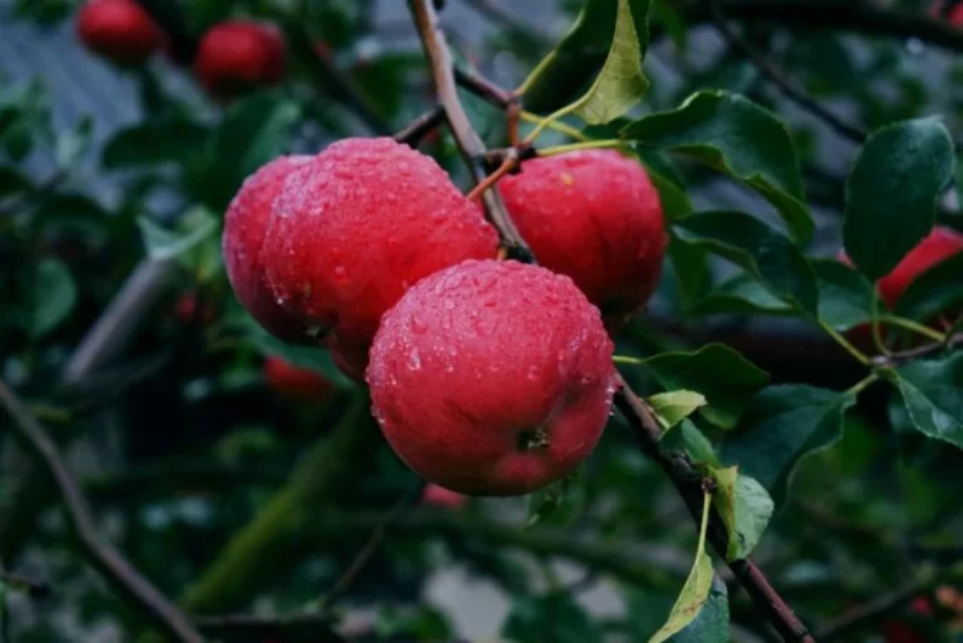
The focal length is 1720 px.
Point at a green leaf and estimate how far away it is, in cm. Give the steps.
Pixel: (733, 148)
Edges: (651, 114), (814, 225)
Span in the image = √((814 − 651)² + (225 − 114)²) = 197 px
Actual span ≈ 6.6 cm
Distance = focal length × actual span ÷ span in the image = 1720 × 6.6 ÷ 197 = 57.6 cm
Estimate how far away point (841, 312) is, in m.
0.649
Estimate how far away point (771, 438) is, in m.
0.576
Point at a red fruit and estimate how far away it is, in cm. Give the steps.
Pixel: (493, 379)
Edges: (372, 390), (611, 364)
Span in the image = √((611 − 372)² + (390 − 364)²) = 240 px
Actual span ≈ 6.6 cm
Distance = focal length × actual span ÷ span in the image = 1720 × 6.6 ÷ 240 = 47.3 cm
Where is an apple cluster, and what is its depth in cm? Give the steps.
Pixel: (456, 298)
Edges: (227, 216), (611, 354)
Span in the image = √((611 − 227)² + (354 − 216)²) = 408 px
Actual span ≈ 12.1 cm
Distance = focal length × actual span ÷ span in the image = 1720 × 12.1 ÷ 408 = 51.0 cm
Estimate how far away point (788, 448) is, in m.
0.574
